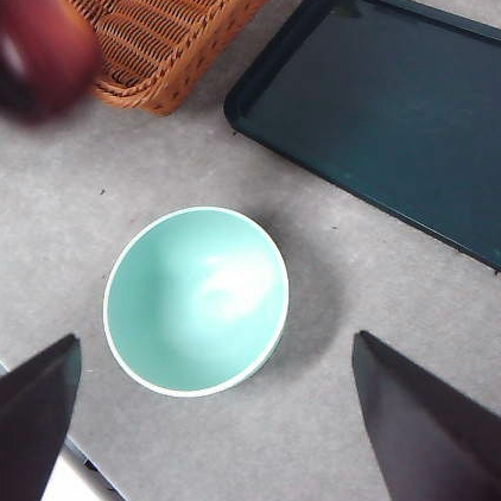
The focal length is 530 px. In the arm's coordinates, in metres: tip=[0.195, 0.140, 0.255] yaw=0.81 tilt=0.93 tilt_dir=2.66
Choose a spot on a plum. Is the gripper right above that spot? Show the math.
Plum: at (39, 36)
Going straight down, the gripper lands at: (347, 456)
Error right in the image: about -0.058 m
Error up in the image: about 0.104 m
Image right, in the arm's axes = (cos(yaw), sin(yaw)) = (cos(0.81), sin(0.81)) = (0.689, 0.724)
Image up, in the arm's axes = (-sin(yaw), cos(yaw)) = (-0.724, 0.689)
Move = error right * image right + error up * image up = -0.058 * (0.689, 0.724) + 0.104 * (-0.724, 0.689) = (-0.115, 0.030) m
Target = tip + move = (0.195, 0.140) + (-0.115, 0.030) = (0.080, 0.170) m
Length of the move = sqrt((-0.115)^2 + 0.030^2) = 0.119 m
Lined up (within 0.02 m)? 0.119 >= 0.02, so no
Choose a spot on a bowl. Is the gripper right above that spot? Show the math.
Bowl: at (196, 299)
Going straight down, the gripper lands at: (347, 456)
Error right in the image: about -0.093 m
Error up in the image: about 0.103 m
Image right, in the arm's axes = (cos(yaw), sin(yaw)) = (cos(0.81), sin(0.81)) = (0.689, 0.724)
Image up, in the arm's axes = (-sin(yaw), cos(yaw)) = (-0.724, 0.689)
Move = error right * image right + error up * image up = -0.093 * (0.689, 0.724) + 0.103 * (-0.724, 0.689) = (-0.139, 0.004) m
Target = tip + move = (0.195, 0.140) + (-0.139, 0.004) = (0.056, 0.144) m
Length of the move = sqrt((-0.139)^2 + 0.004^2) = 0.139 m
Lined up (within 0.02 m)? 0.139 >= 0.02, so no
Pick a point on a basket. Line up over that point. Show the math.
Basket: at (166, 17)
Going straight down, the gripper lands at: (347, 456)
Error right in the image: about -0.122 m
Error up in the image: about 0.381 m
Image right, in the arm's axes = (cos(yaw), sin(yaw)) = (cos(0.81), sin(0.81)) = (0.689, 0.724)
Image up, in the arm's axes = (-sin(yaw), cos(yaw)) = (-0.724, 0.689)
Move = error right * image right + error up * image up = -0.122 * (0.689, 0.724) + 0.381 * (-0.724, 0.689) = (-0.360, 0.174) m
Target = tip + move = (0.195, 0.140) + (-0.360, 0.174) = (-0.165, 0.314) m
Length of the move = sqrt((-0.360)^2 + 0.174^2) = 0.400 m
Already lined up (within 0.02 m)? 0.400 >= 0.02, so no
